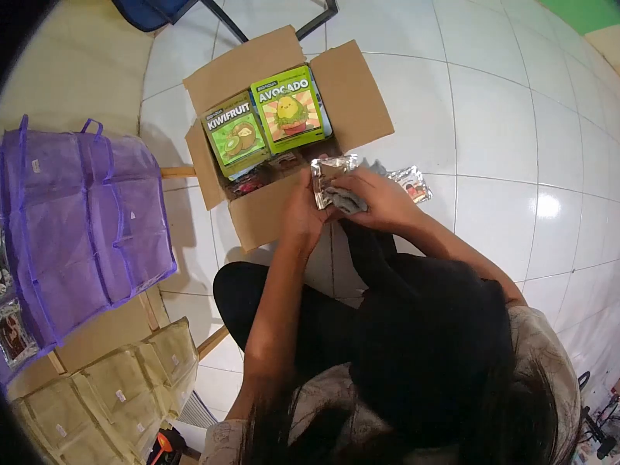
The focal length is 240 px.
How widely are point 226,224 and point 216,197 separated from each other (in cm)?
10.8

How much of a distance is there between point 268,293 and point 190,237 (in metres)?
0.365

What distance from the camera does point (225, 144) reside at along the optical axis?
1.428 feet

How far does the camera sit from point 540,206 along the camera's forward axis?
0.437 metres

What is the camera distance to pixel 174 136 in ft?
1.758

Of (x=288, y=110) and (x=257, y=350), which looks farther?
(x=288, y=110)

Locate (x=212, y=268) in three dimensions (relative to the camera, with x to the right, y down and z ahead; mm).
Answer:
(-261, 93, 591)

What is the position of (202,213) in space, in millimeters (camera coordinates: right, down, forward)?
(-279, -51, 569)

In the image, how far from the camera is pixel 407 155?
486 millimetres

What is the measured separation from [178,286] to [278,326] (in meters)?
0.463

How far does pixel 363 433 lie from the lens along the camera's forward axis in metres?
0.129

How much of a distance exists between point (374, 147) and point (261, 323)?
421 millimetres

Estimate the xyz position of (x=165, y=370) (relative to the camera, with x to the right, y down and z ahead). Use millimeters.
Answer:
(-278, 249, 327)

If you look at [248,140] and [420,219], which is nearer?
[420,219]

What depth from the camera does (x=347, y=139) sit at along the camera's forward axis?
38.9cm

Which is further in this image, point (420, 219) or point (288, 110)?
point (288, 110)

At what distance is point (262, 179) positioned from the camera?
0.499m

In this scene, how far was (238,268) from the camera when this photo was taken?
0.482m

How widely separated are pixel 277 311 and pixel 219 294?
0.639 ft

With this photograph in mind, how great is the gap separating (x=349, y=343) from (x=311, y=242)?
283 mm

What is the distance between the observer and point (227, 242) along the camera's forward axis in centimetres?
57.7
